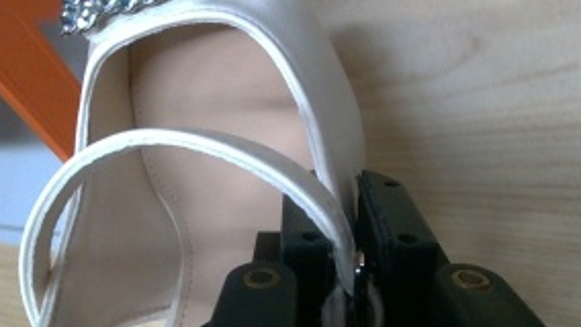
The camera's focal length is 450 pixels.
how far away is point (508, 231) from the camera in this shot
Measure in cm. -> 14.6 cm
How far is point (575, 197) from where the picture was taken (cm)? -> 13.8 cm
quick check: point (465, 268) or point (502, 121) closer to cam? -> Point (465, 268)
How far back from the lens is point (430, 58) (cm)? -> 16.9 cm
Depth reading at point (99, 287) (cm)? -> 15.4 cm
Measure how far point (502, 121) and point (99, 287) are from each other. Measure in cm. -> 15.2 cm
what is distance of point (422, 137) to the camera
Measure in cm. -> 16.6 cm
